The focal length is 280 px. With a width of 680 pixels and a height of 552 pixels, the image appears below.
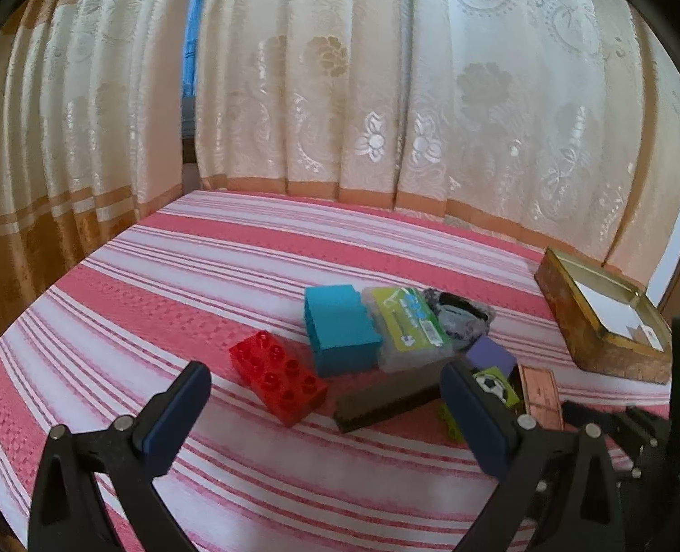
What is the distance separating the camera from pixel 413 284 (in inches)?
11.19

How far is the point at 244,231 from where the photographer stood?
0.348m

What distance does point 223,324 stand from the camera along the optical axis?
0.208 metres

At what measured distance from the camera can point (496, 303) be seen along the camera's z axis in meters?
0.277

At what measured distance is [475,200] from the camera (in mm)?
440

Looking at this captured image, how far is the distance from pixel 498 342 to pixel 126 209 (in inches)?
29.44

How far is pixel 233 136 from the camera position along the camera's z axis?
431 mm

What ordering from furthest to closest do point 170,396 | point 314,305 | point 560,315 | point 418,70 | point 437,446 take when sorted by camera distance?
1. point 418,70
2. point 560,315
3. point 314,305
4. point 437,446
5. point 170,396

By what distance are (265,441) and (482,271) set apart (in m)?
0.324

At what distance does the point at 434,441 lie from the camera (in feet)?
0.469

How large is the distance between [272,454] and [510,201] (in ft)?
1.631

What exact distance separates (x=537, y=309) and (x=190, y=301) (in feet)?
1.269

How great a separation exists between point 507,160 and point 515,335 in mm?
305

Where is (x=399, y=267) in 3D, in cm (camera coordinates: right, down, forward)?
(6.9, -1.0, 31.2)

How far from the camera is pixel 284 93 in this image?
38.0 centimetres

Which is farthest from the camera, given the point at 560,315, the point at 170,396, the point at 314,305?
the point at 560,315

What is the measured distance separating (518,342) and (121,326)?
1.213ft

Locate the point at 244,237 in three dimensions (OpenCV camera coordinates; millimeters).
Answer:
(-121, -49, 335)

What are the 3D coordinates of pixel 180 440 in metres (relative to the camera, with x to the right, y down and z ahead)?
(-0.052, 0.054, 0.068)

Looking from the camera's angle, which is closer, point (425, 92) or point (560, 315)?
point (560, 315)

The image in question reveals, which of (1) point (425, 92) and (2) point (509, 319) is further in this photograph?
(1) point (425, 92)

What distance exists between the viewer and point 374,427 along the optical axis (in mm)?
150

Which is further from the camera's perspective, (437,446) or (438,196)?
(438,196)
